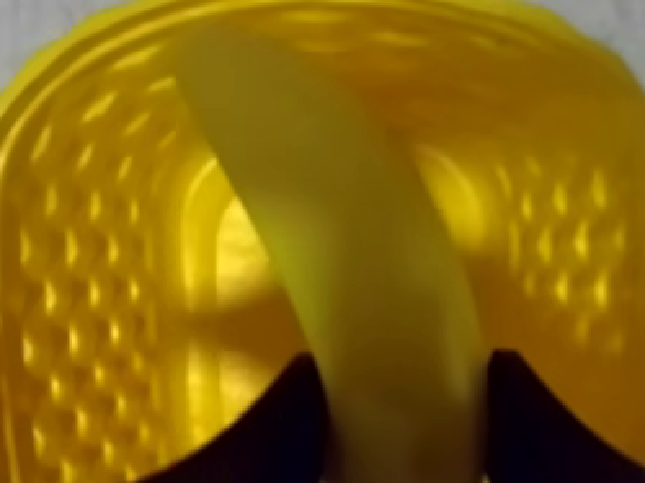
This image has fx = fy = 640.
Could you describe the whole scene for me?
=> A long, curved yellow object that looks like a banana is in front of a shiny yellow plastic basket with a textured pattern. Two dark gripper fingers come in from the bottom edge on either side of it. A pale grey surface shows at the top corners, and the view is quite blurry.
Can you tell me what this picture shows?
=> A blurry close-up of a yellow, banana-like object held between dark gripper fingers over a yellow plastic basket.
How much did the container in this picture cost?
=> Can't tell from the photo.
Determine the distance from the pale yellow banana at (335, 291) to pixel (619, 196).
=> 8.8 cm
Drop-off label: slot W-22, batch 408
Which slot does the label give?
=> Slot W-22
